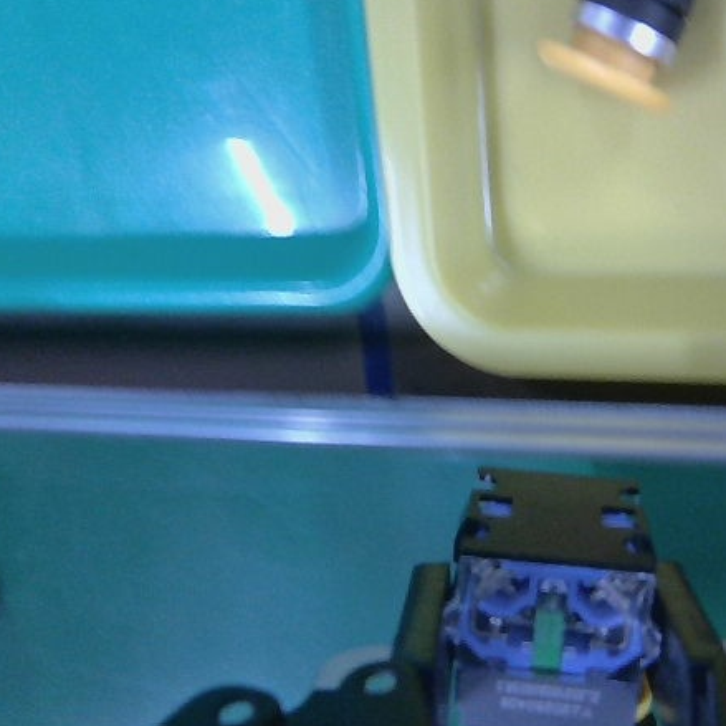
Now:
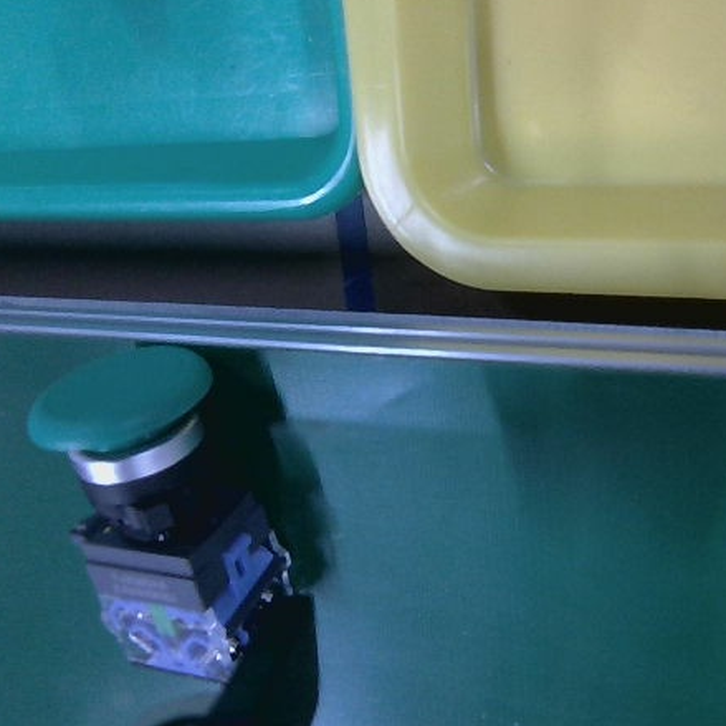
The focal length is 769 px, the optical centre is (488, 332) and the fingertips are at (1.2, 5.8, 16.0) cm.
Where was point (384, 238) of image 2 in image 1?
[405, 325]
